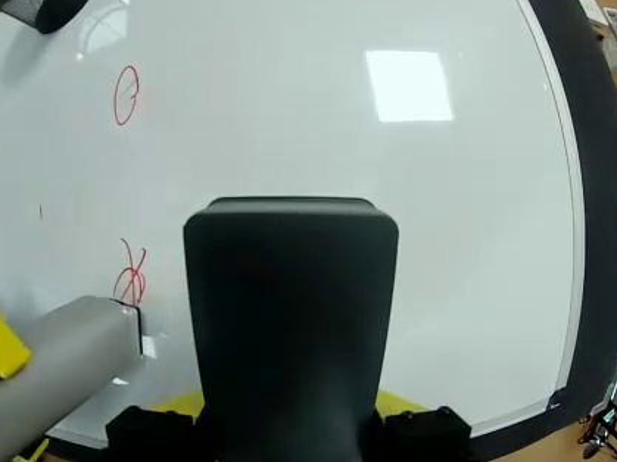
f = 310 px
**Question:** Do you think the scribble at (131, 278) or the eraser at (292, 339) is closer to the camera?
**Answer:** In the comparison between the scribble at (131, 278) and the eraser at (292, 339), the closer to the camera is the eraser.

**Question:** From the camera, how far is point (233, 244)?
**Answer:** The distance from the camera to point (233, 244) is 0.068 m.

**Question:** Could you tell me how far apart the scribble at (131, 278) and point (233, 244) really are?
**Answer:** The scribble at (131, 278) and point (233, 244) are 0.168 m apart.

**Question:** i need the depth for point (155, 372)
**Answer:** Measured from the camera, point (155, 372) is 0.198 m away.

**Question:** Depth to point (380, 74), please.
**Answer:** As far as I can tell, point (380, 74) is 0.183 m from the camera.

